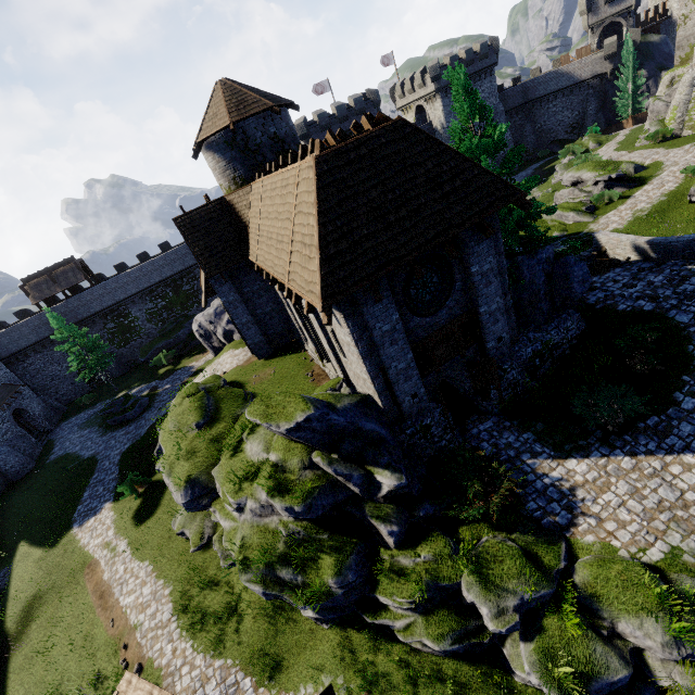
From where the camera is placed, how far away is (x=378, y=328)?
33.6 ft

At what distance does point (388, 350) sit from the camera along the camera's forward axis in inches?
419

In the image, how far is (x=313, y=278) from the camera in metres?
9.55

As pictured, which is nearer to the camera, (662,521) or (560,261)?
(662,521)

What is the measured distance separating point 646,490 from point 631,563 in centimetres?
244

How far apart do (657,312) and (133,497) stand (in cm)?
2878

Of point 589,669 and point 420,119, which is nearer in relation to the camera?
point 589,669

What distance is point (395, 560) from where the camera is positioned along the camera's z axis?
1041 cm

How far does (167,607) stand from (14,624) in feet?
38.2

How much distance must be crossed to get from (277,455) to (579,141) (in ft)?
175

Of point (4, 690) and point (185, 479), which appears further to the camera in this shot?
point (4, 690)

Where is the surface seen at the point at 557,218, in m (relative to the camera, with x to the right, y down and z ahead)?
(15.97, -9.78, 26.41)

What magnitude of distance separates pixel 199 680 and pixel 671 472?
16.8 m

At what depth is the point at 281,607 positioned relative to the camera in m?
12.8

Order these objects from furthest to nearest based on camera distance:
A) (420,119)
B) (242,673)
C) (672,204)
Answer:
(420,119)
(672,204)
(242,673)

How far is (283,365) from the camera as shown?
2011cm

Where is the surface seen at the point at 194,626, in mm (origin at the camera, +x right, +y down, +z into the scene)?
(-6030, 11009, 13734)

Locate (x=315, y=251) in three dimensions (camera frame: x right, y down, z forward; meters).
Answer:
(-0.87, -2.61, 9.42)

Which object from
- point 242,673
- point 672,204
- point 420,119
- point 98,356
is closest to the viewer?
point 242,673

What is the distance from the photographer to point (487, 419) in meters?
13.5

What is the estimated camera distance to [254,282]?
66.6ft

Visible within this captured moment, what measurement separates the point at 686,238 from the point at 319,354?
1672 cm

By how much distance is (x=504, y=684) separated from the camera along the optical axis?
938cm
